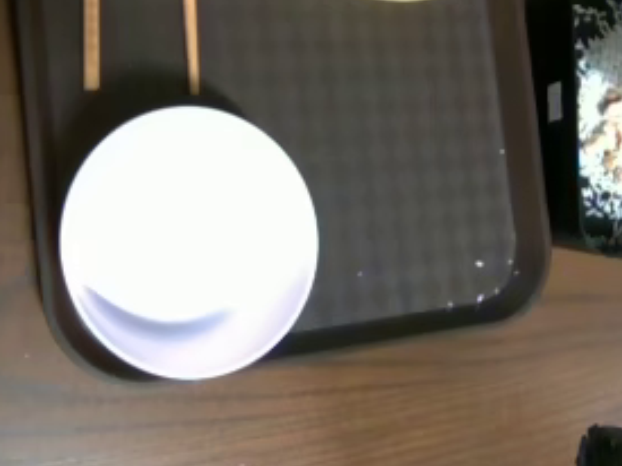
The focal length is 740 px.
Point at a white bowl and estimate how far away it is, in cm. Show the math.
Location: (188, 220)
Edge pixels: (94, 149), (282, 336)
Size in the image = sqrt((282 - 94)^2 + (336 - 149)^2) = 265 px
Real size: about 12.0 cm
Distance = focal length * real size / size in the image = 740 * 12.0 / 265 = 33.5 cm
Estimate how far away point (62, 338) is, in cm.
34.8
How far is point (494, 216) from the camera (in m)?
0.441
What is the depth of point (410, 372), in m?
0.414
